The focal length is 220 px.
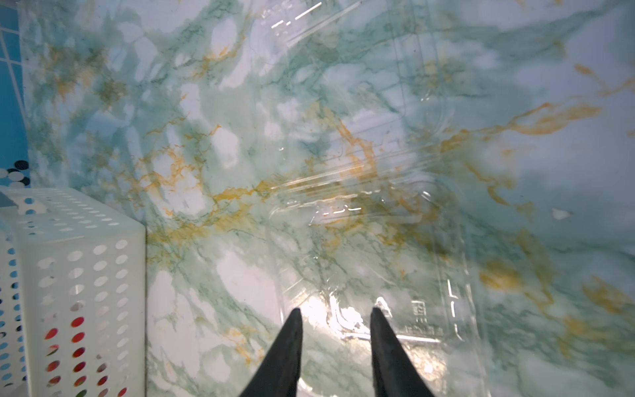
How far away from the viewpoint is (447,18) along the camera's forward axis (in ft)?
0.346

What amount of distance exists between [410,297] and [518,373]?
54mm

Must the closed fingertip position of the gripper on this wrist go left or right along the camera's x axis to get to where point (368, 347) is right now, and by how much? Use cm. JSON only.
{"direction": "right", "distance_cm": 2.3}

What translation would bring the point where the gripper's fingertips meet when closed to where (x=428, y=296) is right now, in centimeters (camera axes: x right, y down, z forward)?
(5.2, 0.0, 2.3)

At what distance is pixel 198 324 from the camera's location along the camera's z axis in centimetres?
21.0

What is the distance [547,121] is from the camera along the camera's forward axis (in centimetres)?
9.3

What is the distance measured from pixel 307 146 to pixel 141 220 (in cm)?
22.1

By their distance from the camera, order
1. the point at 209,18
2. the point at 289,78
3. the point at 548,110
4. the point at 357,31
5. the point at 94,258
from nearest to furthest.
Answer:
the point at 548,110, the point at 357,31, the point at 289,78, the point at 209,18, the point at 94,258

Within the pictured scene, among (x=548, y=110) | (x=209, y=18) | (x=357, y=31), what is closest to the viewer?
(x=548, y=110)

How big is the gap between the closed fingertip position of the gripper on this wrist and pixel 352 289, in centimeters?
4.3

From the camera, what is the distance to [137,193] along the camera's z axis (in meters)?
0.239

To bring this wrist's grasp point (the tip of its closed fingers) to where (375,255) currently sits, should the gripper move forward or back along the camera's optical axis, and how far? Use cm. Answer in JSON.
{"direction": "forward", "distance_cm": 3.3}

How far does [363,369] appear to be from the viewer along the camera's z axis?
13.7 cm

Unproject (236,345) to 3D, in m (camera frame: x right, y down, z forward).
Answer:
(-0.079, 0.119, 0.187)

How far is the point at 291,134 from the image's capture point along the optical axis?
5.77 inches

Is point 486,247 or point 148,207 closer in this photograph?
point 486,247

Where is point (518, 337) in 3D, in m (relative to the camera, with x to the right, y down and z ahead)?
(0.088, 0.062, 0.103)

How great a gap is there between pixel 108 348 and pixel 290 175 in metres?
0.263

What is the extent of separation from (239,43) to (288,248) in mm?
142

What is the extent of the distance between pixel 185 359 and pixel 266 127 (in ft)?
0.774

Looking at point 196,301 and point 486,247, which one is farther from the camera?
point 196,301

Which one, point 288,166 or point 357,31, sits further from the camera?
point 288,166

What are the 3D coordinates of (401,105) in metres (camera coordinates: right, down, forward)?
(0.038, -0.044, 0.117)

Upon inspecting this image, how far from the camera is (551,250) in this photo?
96 millimetres

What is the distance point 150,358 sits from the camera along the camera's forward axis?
0.253 m

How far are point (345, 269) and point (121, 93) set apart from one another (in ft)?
0.954

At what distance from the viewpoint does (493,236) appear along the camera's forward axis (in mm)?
104
